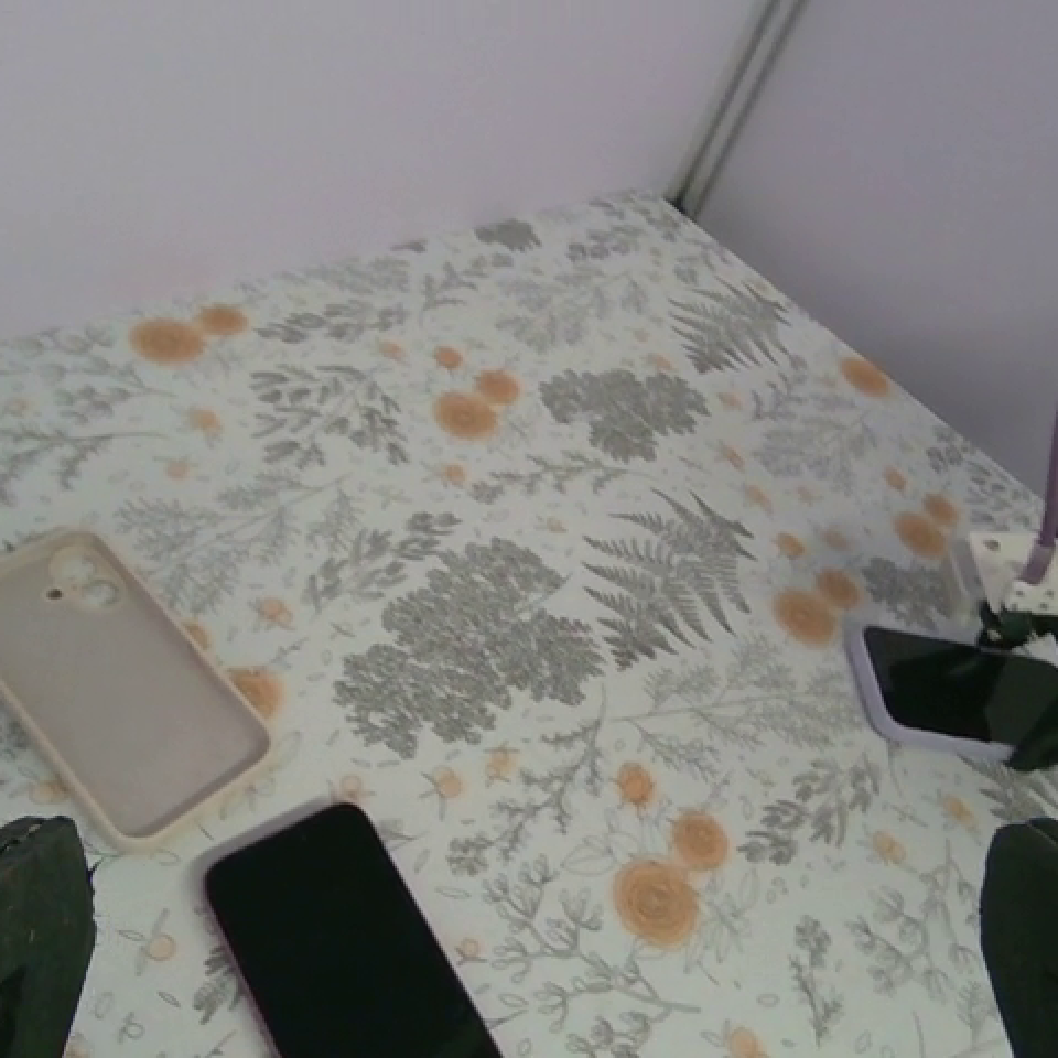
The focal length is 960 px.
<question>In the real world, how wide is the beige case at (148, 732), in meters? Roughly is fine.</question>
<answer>Approximately 0.08 m</answer>
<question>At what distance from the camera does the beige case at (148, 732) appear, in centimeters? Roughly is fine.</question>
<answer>Approximately 40 cm</answer>
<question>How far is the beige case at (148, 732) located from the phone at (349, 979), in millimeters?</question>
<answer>Approximately 131 mm</answer>
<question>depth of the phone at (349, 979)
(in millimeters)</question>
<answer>Approximately 355 mm</answer>
